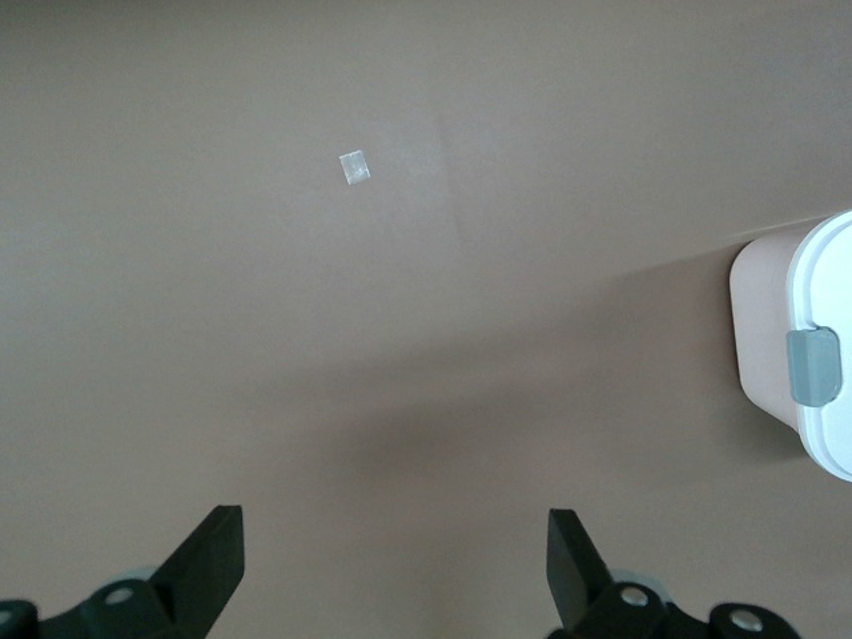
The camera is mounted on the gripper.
> how far to strafe and how far to raise or lower to aim at the grey clip at (812, 349)
(in centimetres) Digits only. Count right and down as positive.
+32.1, -2.0
> How far should you strafe to line up with the lid at (820, 269) (centimetres)? Digits only. Use signs: + is right.
+32.1
> Would the jaws have to travel up or down in the wrist-cam image to be aimed directly at the lid at (820, 269)?
up
> How much approach distance remains between the fingertips and the lid at (820, 269) (centimetres)? Digits only.
25.2
> Find the depth of the grey clip at (812, 349). (in centimetres) Digits only.
41.5
